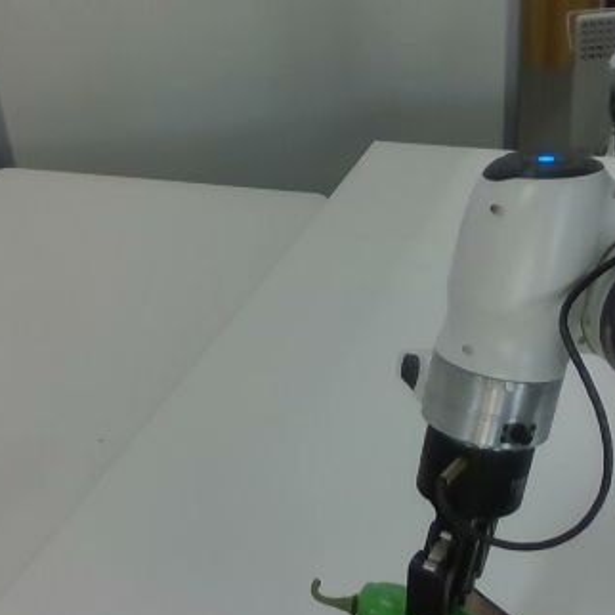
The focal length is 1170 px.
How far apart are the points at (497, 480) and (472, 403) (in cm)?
5.9
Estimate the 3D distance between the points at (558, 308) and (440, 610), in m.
0.217
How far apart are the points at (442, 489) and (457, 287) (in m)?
0.136
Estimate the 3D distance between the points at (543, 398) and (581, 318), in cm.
5.9
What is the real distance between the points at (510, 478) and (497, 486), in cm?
1.0
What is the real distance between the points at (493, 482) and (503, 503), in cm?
1.9
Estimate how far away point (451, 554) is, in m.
0.781
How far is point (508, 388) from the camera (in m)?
0.726
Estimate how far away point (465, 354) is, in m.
0.730
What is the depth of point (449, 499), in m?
0.772
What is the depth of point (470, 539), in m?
0.798
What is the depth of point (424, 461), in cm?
78.6
